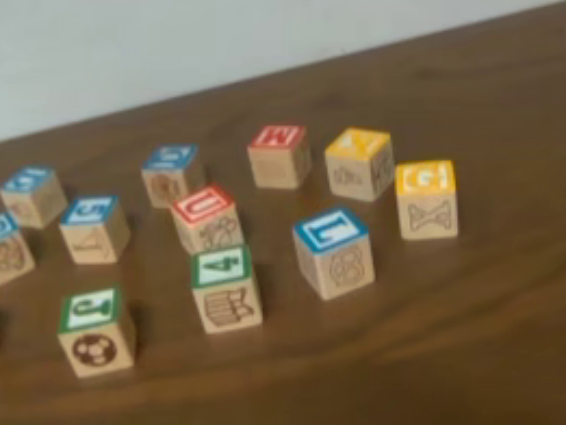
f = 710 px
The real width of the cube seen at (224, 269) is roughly 3.0 cm.
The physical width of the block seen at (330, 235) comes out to 3.6 cm.
